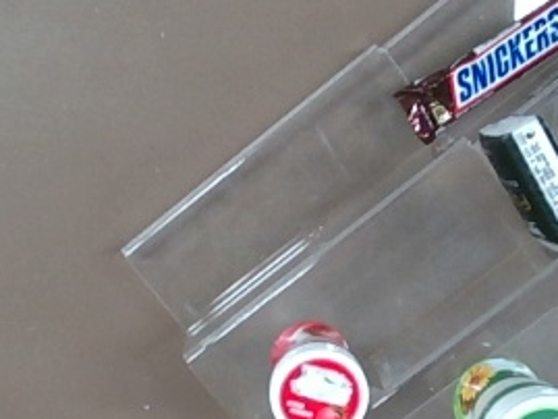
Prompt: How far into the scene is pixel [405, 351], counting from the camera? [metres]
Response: 0.604 metres.

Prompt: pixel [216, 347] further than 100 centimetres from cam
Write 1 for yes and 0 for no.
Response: 0

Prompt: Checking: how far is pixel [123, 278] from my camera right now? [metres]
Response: 0.599 metres.

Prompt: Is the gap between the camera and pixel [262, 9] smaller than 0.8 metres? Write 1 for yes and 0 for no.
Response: 1

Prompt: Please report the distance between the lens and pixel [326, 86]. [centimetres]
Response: 58.8 centimetres.

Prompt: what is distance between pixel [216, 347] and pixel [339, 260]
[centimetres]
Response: 11.2 centimetres.

